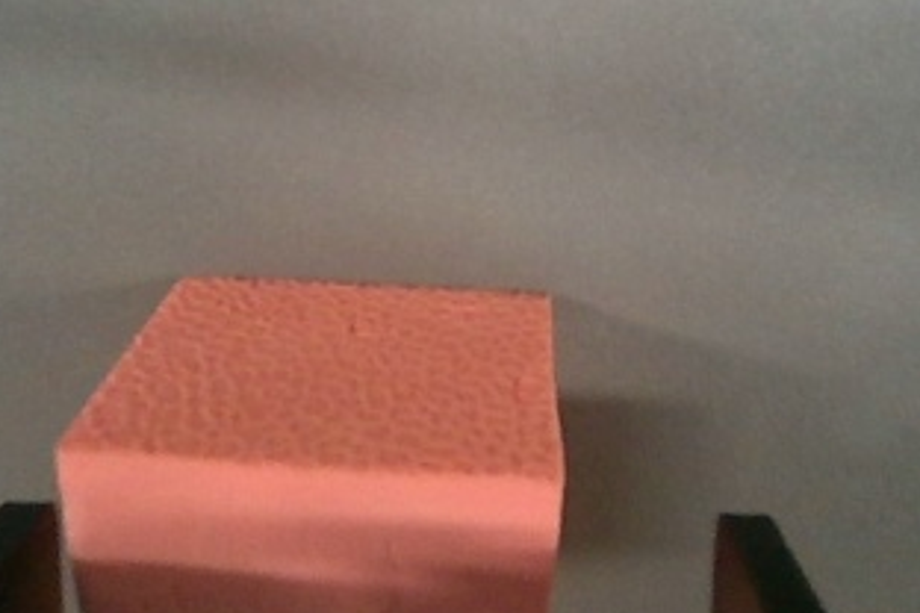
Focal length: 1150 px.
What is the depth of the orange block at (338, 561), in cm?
12.8
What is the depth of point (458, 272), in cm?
17.7
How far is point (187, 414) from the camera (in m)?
0.134
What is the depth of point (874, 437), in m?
0.180
